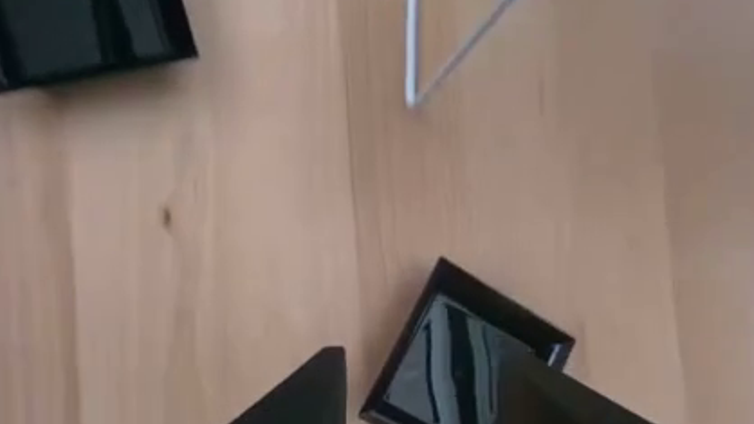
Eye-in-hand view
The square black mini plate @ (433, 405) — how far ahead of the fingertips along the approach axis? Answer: 0.085 m along the approach axis.
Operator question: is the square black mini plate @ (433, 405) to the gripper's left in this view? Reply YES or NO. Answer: NO
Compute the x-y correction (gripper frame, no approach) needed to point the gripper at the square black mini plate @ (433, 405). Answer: Move 0.010 m to the right and 0.057 m down.
